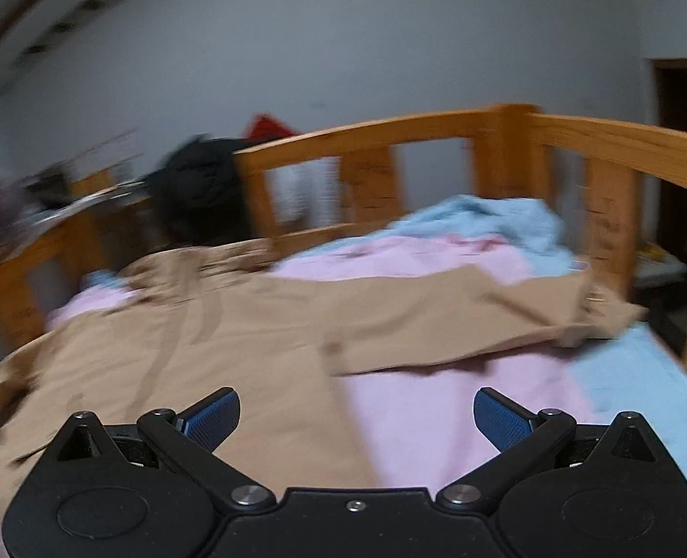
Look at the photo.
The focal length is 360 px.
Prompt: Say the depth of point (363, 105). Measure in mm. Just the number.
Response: 2148

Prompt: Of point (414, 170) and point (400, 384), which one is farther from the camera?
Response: point (414, 170)

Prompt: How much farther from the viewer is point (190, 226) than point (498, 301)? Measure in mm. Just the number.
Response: 664

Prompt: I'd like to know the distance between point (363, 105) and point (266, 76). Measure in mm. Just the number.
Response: 684

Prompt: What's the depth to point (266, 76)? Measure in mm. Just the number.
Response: 2105

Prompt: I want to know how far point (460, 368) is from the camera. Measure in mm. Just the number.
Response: 355

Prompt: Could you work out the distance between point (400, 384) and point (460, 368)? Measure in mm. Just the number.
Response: 65

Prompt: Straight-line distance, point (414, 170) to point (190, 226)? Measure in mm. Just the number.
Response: 1575

